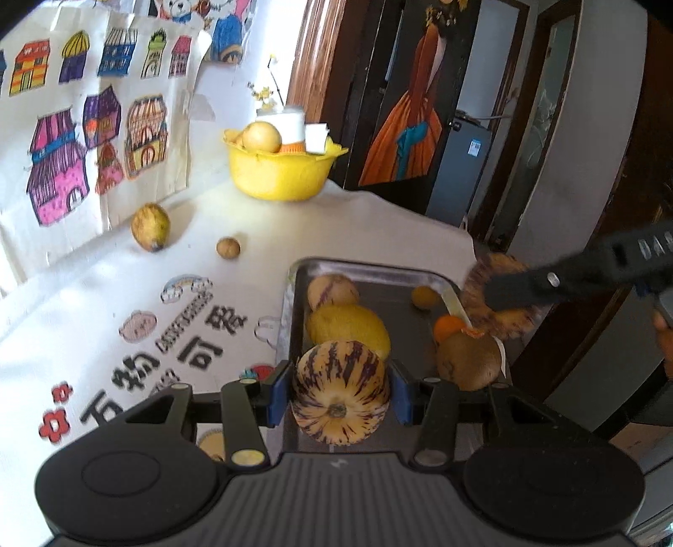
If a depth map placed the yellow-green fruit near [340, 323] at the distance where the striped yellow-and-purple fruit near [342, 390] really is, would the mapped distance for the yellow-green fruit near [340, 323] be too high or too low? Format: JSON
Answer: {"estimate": "too low"}
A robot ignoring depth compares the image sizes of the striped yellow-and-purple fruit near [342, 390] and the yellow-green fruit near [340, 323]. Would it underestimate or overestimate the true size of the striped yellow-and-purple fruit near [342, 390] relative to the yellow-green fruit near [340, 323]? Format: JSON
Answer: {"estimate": "overestimate"}
